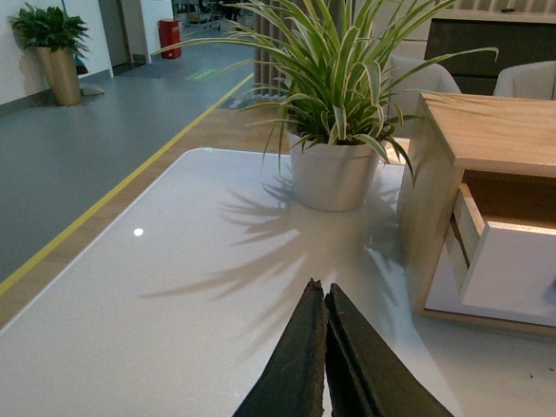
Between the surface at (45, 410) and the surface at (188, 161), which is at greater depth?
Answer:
surface at (188, 161)
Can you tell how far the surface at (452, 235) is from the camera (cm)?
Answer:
36.0
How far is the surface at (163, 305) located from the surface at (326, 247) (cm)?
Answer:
25.2
